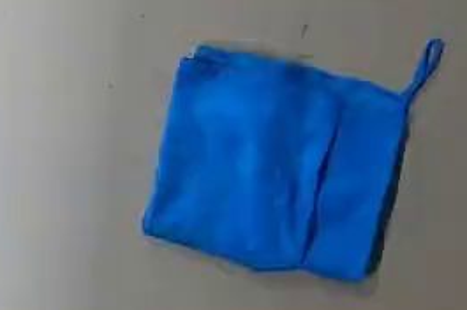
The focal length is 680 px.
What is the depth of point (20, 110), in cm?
50.9
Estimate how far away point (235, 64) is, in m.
0.488
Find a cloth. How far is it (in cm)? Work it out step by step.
Pixel: (281, 154)
Opposite edges: (167, 113), (399, 166)
Span in the image = sqrt((399 - 167)^2 + (166 - 113)^2) = 238 px
Actual span ≈ 17.1 cm
Depth = focal length * actual span / span in the image = 680 * 17.1 / 238 = 48.9 cm
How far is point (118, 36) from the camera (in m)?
0.498
